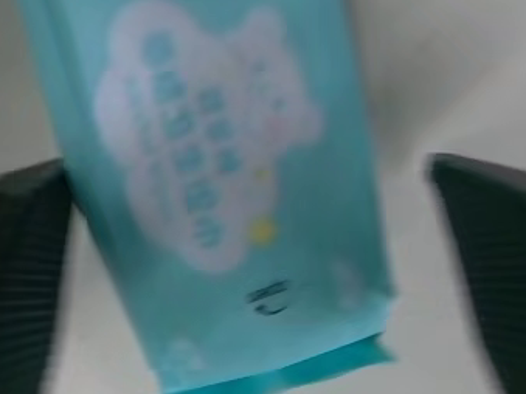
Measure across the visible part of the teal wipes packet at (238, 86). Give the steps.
Actual size ≈ 4.4 cm
Endpoints: (56, 138), (354, 53)
Size in pixels = √((354 - 56)² + (138 - 53)²) = 310 px
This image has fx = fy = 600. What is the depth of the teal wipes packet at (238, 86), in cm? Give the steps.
Depth = focal length × actual size / size in pixels = 600 × 4.4 / 310 = 8.5 cm
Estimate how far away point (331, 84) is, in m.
0.08
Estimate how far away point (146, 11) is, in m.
0.08
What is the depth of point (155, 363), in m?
0.09
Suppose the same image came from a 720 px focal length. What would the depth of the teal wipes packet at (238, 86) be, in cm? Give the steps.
Depth = focal length × actual size / size in pixels = 720 × 4.4 / 310 = 10.2 cm
